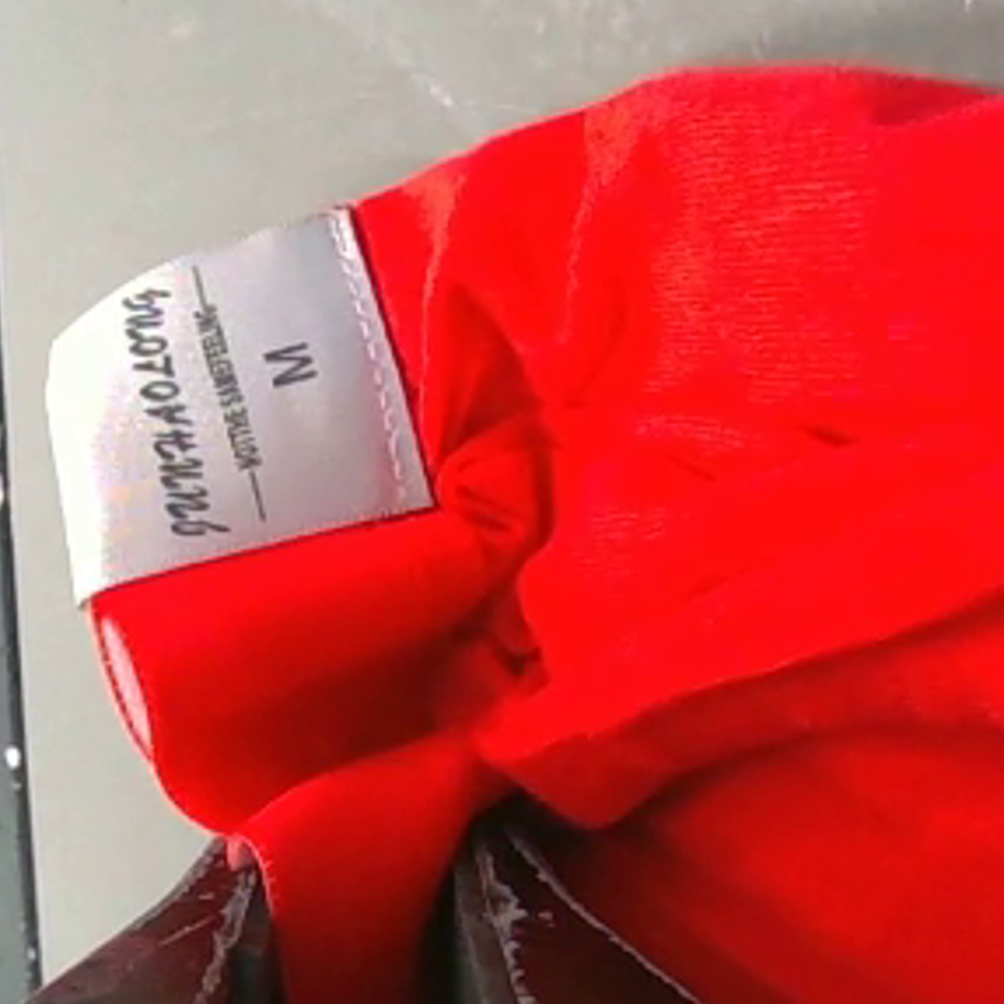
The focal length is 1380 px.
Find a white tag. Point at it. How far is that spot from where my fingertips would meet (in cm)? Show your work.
Where the fingertips would meet: pixel (378, 817), depth ≈ 14.9 cm
White tag: pixel (229, 418), depth ≈ 13.2 cm
Forward = object depth - fingertip depth = 13.2 - 14.9 = -1.7 cm
Right of the fingertips ≈ -1.4 cm
Down from the fingertips ≈ -4.1 cm
Distance = sqrt(forward^2 + right^2 + down^2) = sqrt((-1.7)^2 + (-1.4)^2 + (-4.1)^2) = 4.7 cm
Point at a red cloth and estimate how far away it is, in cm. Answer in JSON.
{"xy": [977, 540], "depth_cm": 9.5}
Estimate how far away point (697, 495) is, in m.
0.111
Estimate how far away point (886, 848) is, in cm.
10.9
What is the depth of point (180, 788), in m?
0.129
